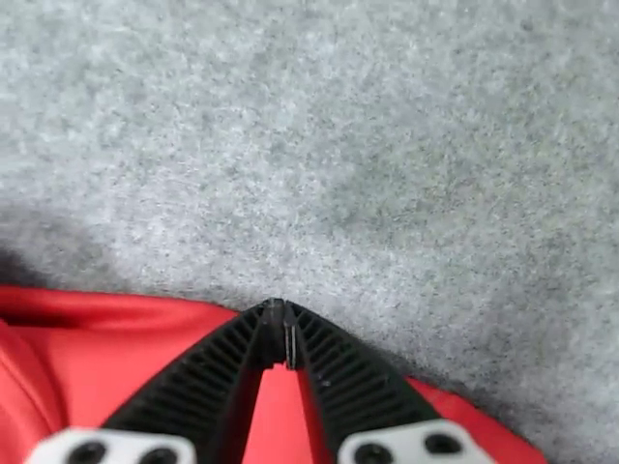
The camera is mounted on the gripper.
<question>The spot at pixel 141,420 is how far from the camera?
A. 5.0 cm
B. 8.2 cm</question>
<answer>B</answer>
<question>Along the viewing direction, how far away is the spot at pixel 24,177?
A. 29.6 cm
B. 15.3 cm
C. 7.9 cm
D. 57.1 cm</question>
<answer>B</answer>
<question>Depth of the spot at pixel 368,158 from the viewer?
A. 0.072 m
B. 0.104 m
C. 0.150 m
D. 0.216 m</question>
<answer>C</answer>
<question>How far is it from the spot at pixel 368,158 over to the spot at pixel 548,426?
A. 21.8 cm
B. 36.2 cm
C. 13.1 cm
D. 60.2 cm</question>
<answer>C</answer>
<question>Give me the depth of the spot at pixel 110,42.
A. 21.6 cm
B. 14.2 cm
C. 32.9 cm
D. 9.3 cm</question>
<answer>B</answer>
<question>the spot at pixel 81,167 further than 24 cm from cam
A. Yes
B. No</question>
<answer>B</answer>
